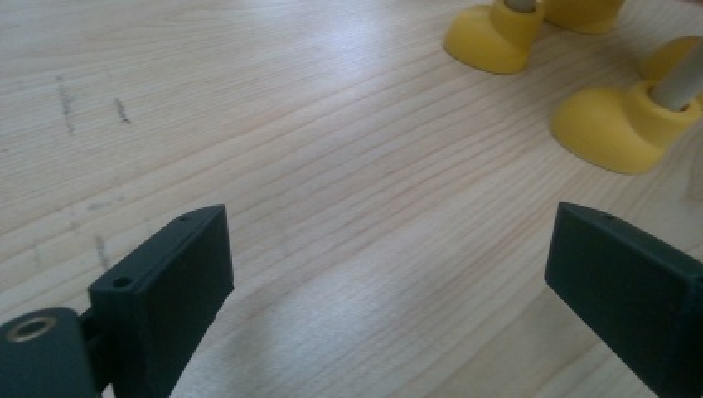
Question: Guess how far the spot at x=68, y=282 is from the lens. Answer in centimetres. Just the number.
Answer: 13.1

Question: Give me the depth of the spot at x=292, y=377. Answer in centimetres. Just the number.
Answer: 12.0

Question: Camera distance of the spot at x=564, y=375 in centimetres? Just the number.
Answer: 12.5

